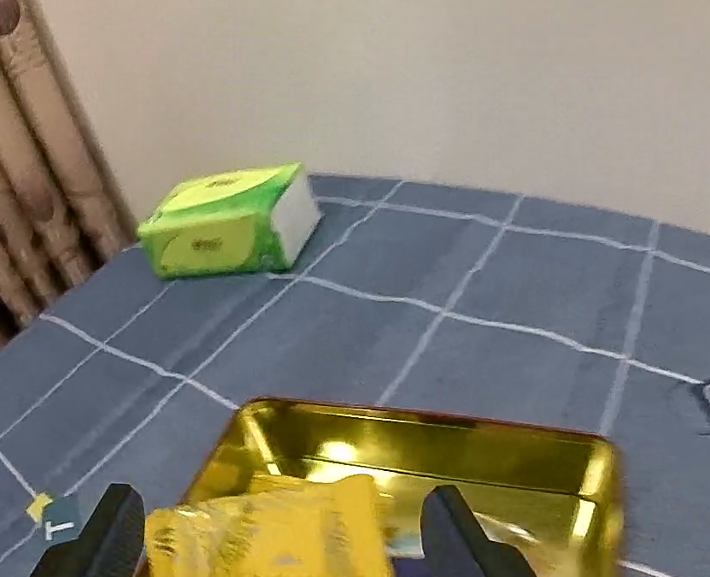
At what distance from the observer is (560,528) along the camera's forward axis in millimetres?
206

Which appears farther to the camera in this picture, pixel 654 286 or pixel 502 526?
pixel 654 286

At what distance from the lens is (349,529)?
0.576 feet

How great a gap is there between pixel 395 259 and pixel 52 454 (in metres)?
0.290

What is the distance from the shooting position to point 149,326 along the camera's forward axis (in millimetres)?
403

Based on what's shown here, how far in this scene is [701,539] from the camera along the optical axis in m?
0.183

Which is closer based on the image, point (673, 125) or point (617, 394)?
point (617, 394)

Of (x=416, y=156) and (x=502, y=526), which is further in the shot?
(x=416, y=156)

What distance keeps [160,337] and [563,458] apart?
0.305 meters

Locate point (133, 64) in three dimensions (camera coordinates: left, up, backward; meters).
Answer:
(0.301, 0.331, -0.658)

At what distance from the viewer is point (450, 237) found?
0.422 m

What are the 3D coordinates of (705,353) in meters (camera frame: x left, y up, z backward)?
(-0.218, -0.031, -0.271)

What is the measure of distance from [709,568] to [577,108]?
34.3cm

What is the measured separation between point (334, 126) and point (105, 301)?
29.4 centimetres

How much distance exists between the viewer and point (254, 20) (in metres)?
0.514

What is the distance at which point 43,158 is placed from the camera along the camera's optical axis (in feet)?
2.566

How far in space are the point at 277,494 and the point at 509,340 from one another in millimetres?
182

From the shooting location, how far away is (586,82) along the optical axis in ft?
1.219

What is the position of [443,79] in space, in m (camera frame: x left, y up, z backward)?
(-0.083, 0.188, -0.444)

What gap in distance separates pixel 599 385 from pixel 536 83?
0.256 metres

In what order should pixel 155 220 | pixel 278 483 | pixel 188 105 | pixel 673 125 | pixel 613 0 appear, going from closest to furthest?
pixel 278 483 < pixel 613 0 < pixel 673 125 < pixel 155 220 < pixel 188 105

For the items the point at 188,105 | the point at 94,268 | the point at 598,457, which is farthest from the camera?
the point at 94,268

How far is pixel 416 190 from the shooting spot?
50.1cm
